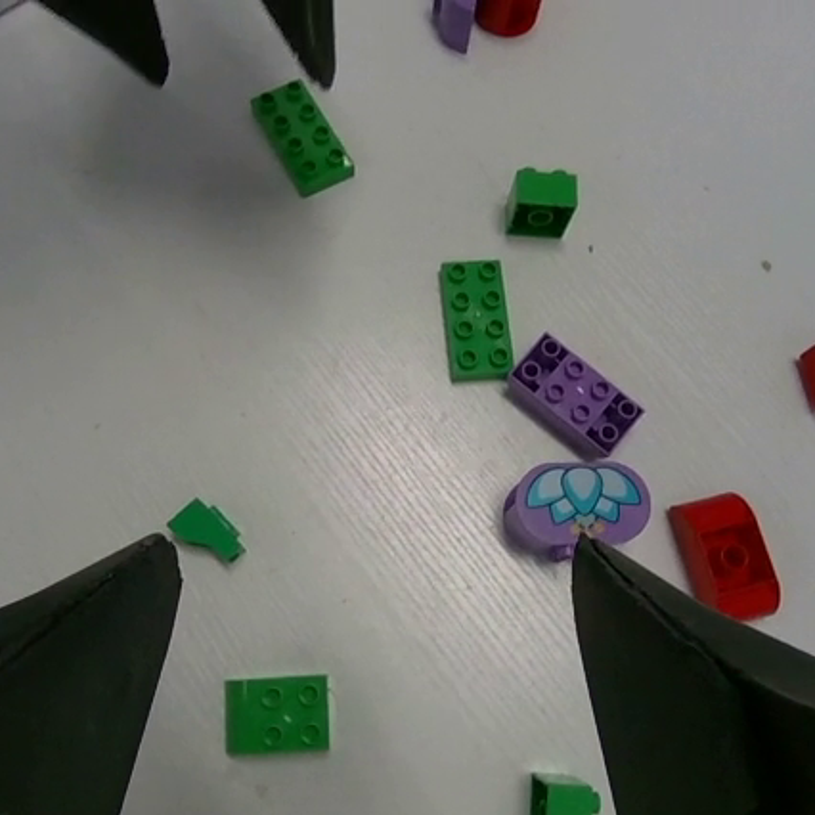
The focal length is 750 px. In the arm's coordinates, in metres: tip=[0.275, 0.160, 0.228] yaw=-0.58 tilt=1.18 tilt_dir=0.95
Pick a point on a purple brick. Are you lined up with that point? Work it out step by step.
Purple brick: at (555, 387)
Going straight down, the gripper lands at: (357, 633)
Gap right in the image ≈ 0.094 m
Gap up in the image ≈ 0.117 m
Image right, in the arm's axes = (cos(yaw), sin(yaw)) = (cos(-0.58), sin(-0.58)) = (0.836, -0.548)
Image up, in the arm's axes = (-sin(yaw), cos(yaw)) = (0.548, 0.836)
Move = gap right × image right + gap up × image up = 0.094 × (0.836, -0.548) + 0.117 × (0.548, 0.836) = (0.143, 0.046) m
New position = tip + move = (0.275, 0.160) + (0.143, 0.046) = (0.418, 0.206) m
Length of the move = √(0.143² + 0.046²) = 0.150 m
Lined up (within 0.02 m)? 0.150 ≥ 0.02, so no
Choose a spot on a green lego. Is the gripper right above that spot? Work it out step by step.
Green lego: at (310, 152)
Going straight down, the gripper lands at: (357, 633)
Gap right in the image ≈ -0.031 m
Gap up in the image ≈ 0.253 m
Image right, in the arm's axes = (cos(yaw), sin(yaw)) = (cos(-0.58), sin(-0.58)) = (0.836, -0.548)
Image up, in the arm's axes = (-sin(yaw), cos(yaw)) = (0.548, 0.836)
Move = gap right × image right + gap up × image up = -0.031 × (0.836, -0.548) + 0.253 × (0.548, 0.836) = (0.113, 0.228) m
New position = tip + move = (0.275, 0.160) + (0.113, 0.228) = (0.388, 0.388) m
Length of the move = √(0.113² + 0.228²) = 0.254 m
Lined up (within 0.02 m)? 0.254 ≥ 0.02, so no
